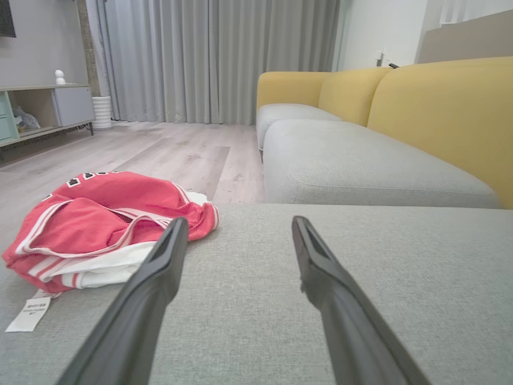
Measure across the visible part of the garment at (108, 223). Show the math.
Physical size ≈ 17.9 cm
Endpoints: (20, 275), (176, 185)
Size in the image = √((176 − 20)² + (275 − 185)²) = 180 px
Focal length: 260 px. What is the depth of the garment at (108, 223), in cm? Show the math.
Distance = focal length × physical size ÷ size in the image = 260 × 17.9 ÷ 180 = 25.9 cm
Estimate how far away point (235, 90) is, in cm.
343.7
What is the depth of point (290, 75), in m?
2.715
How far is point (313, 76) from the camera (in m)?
2.638
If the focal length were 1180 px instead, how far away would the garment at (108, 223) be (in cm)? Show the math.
Distance = focal length × physical size ÷ size in the image = 1180 × 17.9 ÷ 180 = 117.3 cm
